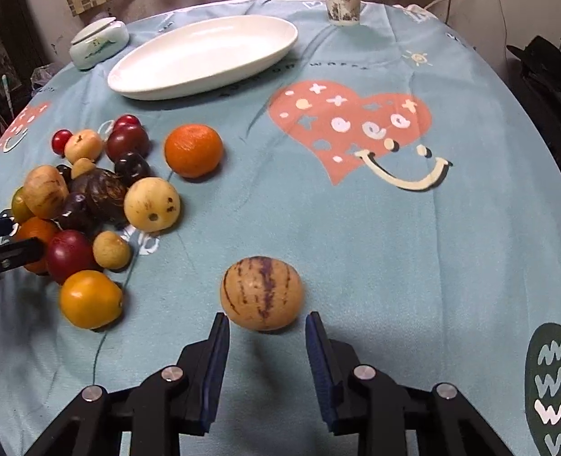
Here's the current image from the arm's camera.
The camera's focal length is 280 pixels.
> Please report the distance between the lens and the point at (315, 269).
Maybe 16.2 centimetres.
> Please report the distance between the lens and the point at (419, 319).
Maybe 13.8 centimetres.
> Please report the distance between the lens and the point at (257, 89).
Maybe 26.5 centimetres.
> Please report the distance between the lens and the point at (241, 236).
Maybe 17.7 centimetres.
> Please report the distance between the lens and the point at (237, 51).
Maybe 32.4 centimetres.
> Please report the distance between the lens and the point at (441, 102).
Maybe 23.8 centimetres.
